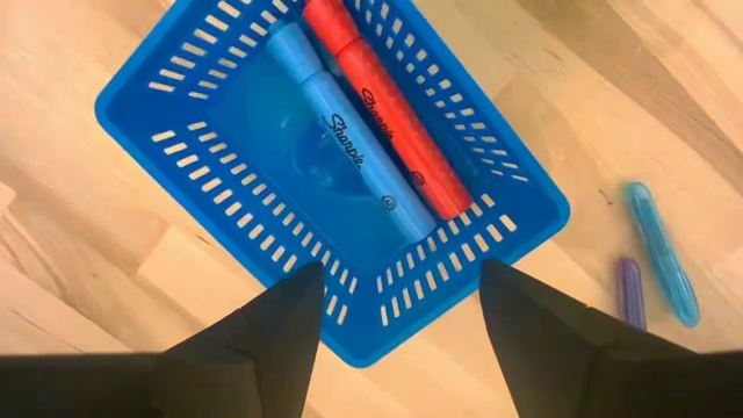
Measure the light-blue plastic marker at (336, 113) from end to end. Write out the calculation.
Real span ≈ 12.1 cm
Opposite edges: (274, 25), (423, 238)
Span in the image = √((423 - 274)² + (238 - 25)²) = 260 px
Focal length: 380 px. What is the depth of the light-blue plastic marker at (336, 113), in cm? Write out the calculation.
Distance from the camera = focal length · real span / span in the image = 380 · 12.1 / 260 = 17.7 cm
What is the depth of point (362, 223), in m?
0.205
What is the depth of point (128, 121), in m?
0.148
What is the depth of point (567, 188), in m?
0.196
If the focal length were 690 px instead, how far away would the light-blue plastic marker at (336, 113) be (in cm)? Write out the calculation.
Distance from the camera = focal length · real span / span in the image = 690 · 12.1 / 260 = 32.1 cm
